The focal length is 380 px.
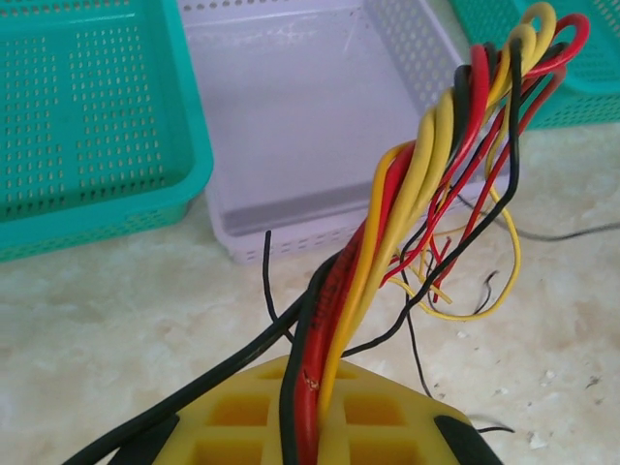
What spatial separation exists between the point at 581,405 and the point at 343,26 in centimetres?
47.0

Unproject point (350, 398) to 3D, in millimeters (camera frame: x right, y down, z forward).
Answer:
(9, 31, 71)

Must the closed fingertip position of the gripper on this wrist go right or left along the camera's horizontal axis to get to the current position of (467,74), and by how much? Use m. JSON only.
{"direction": "right", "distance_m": 0.030}

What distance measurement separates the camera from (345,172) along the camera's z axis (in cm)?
38.8

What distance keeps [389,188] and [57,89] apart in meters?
0.451

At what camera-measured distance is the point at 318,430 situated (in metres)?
0.060

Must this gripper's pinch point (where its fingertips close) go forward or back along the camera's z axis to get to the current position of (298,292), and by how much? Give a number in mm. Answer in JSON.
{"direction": "forward", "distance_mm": 243}

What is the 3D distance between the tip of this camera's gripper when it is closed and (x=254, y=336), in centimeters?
23.4

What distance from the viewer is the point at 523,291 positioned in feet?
1.171

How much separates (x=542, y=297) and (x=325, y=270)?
1.214 feet

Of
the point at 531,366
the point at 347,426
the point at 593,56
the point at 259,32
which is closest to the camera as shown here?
the point at 347,426

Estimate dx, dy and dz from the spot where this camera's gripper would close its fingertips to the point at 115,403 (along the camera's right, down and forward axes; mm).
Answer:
(-145, 94, 195)

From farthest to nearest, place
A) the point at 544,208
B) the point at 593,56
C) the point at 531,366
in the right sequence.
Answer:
the point at 593,56
the point at 544,208
the point at 531,366

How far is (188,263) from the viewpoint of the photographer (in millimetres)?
338

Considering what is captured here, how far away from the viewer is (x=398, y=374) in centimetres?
31.7

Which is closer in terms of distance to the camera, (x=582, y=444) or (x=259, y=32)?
(x=582, y=444)

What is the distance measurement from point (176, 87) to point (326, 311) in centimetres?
28.6

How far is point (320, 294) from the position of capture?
6.2cm

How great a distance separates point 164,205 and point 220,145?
159mm

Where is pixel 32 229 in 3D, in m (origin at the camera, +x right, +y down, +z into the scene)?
(-0.165, -0.004, 0.230)

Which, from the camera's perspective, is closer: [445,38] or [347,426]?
[347,426]

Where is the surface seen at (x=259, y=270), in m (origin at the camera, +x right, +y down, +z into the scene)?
(-0.040, 0.031, 0.341)

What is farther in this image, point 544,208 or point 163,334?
point 544,208

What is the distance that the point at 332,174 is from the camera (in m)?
0.386

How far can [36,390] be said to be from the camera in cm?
28.7

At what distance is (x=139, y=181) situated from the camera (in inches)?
14.24

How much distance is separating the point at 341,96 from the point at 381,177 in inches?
15.44
